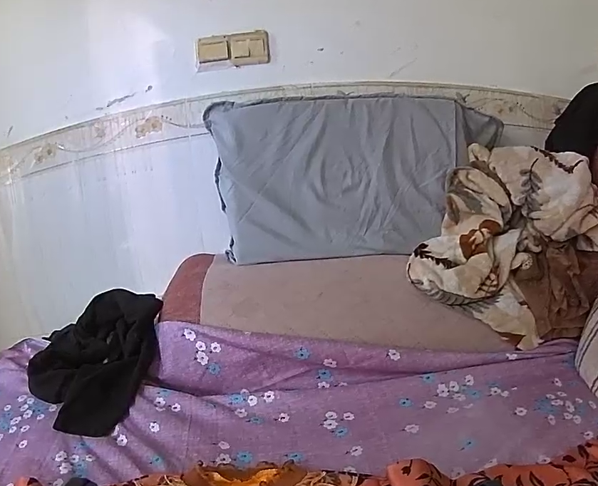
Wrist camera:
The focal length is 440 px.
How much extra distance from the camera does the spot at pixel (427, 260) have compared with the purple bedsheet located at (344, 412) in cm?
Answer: 16.4 cm.
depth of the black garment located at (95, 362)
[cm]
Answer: 74.2 cm.
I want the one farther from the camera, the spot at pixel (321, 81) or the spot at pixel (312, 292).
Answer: The spot at pixel (321, 81).
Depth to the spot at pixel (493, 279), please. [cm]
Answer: 78.9 cm.
